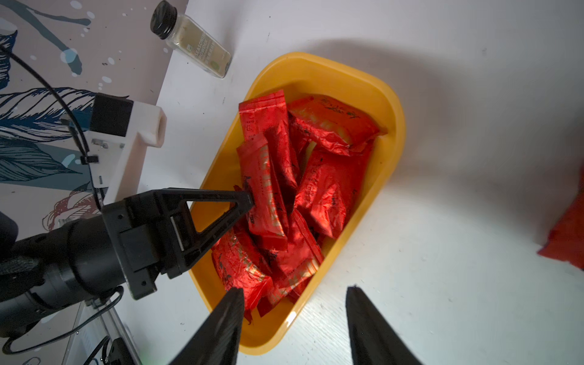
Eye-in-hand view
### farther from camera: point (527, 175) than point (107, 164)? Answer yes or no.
No

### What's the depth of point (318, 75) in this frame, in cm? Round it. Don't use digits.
Twenty centimetres

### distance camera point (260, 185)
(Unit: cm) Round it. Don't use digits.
Twenty centimetres

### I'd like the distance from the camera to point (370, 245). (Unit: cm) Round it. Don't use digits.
Twenty centimetres

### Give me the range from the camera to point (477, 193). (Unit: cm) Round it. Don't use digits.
Sixteen centimetres

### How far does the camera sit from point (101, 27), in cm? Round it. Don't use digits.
Forty-one centimetres

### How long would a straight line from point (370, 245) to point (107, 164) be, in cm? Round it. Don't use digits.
Twenty-four centimetres

